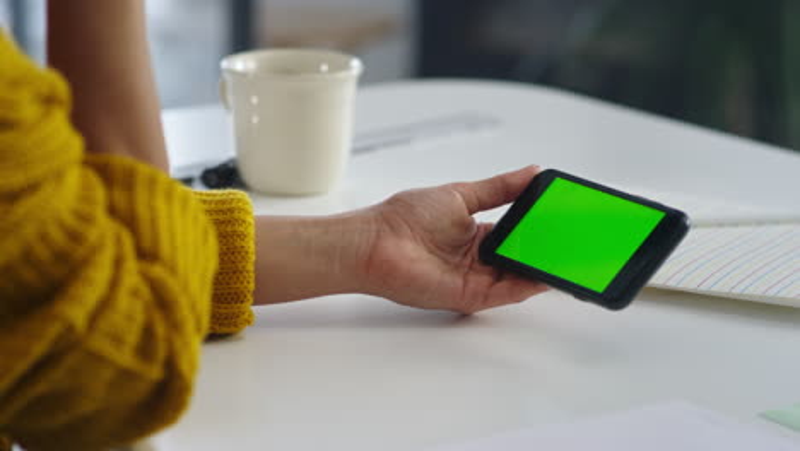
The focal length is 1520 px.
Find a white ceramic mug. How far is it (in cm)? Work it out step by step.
Pixel: (291, 117)
Endpoints: (284, 50), (298, 193)
Span in the image = sqrt((298 - 284)^2 + (193 - 50)^2) = 144 px
Physical span ≈ 10.9 cm
Distance from the camera = focal length * physical span / span in the image = 1520 * 10.9 / 144 = 115.1 cm
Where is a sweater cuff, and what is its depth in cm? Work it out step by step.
Pixel: (231, 258)
Endpoints: (229, 190), (235, 332)
Span in the image = sqrt((235 - 229)^2 + (332 - 190)^2) = 142 px
Physical span ≈ 8.6 cm
Distance from the camera = focal length * physical span / span in the image = 1520 * 8.6 / 142 = 92.1 cm
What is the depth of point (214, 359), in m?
0.876
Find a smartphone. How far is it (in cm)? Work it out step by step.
Pixel: (583, 238)
Endpoints: (491, 231), (676, 245)
Span in the image = sqrt((676 - 491)^2 + (245 - 231)^2) = 186 px
Physical span ≈ 11.0 cm
Distance from the camera = focal length * physical span / span in the image = 1520 * 11.0 / 186 = 89.9 cm
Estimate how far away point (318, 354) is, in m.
0.882
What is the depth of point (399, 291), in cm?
93.5
